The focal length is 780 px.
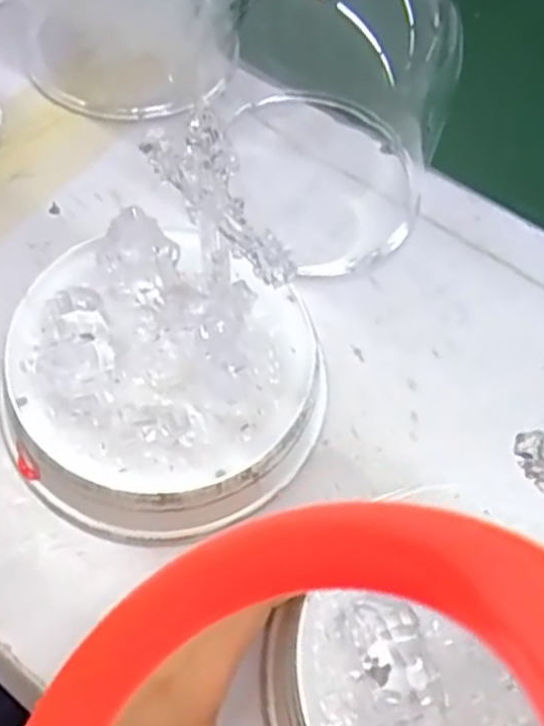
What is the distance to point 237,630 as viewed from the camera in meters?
0.28

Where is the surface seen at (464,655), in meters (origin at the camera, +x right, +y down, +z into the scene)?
(0.066, 0.101, 0.282)

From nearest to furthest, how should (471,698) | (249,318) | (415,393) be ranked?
1. (471,698)
2. (249,318)
3. (415,393)

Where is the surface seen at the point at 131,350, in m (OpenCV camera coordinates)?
(-0.061, -0.005, 0.336)

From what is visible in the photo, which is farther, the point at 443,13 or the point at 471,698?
the point at 443,13

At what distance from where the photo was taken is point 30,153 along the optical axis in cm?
44.1

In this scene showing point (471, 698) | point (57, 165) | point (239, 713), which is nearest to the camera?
point (471, 698)

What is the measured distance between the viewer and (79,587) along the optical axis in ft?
1.09

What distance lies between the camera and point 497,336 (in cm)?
40.9

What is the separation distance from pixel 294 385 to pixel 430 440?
0.249 feet

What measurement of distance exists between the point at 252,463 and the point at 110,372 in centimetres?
7.2

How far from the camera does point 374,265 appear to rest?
420 mm

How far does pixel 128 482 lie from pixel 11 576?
0.07 metres

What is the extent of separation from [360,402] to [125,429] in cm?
11.9

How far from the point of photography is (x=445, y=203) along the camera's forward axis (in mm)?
443

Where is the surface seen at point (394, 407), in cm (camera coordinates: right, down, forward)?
(5.9, 2.1, 38.3)

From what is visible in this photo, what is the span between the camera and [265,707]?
1.027ft

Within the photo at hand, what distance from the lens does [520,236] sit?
441 mm

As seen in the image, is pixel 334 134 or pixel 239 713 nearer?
pixel 239 713

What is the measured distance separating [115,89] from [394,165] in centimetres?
17.4

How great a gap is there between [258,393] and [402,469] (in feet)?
0.27

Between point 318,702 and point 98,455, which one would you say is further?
point 98,455

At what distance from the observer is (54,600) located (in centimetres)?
33.0
